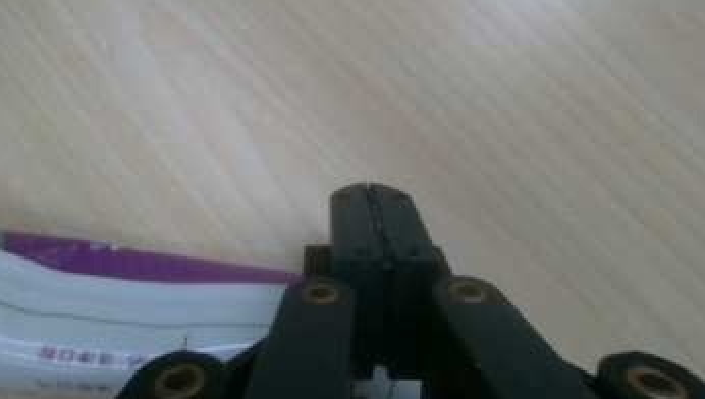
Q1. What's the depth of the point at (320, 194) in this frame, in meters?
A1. I'd estimate 0.140 meters.

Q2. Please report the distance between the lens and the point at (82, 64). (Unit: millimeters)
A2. 133 millimeters.

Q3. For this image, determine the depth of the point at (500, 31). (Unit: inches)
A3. Around 6.8 inches.

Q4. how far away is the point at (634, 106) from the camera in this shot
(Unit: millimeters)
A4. 179 millimeters or so.

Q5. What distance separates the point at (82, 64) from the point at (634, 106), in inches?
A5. Just about 7.9 inches.

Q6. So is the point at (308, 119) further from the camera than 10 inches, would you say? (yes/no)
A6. No.

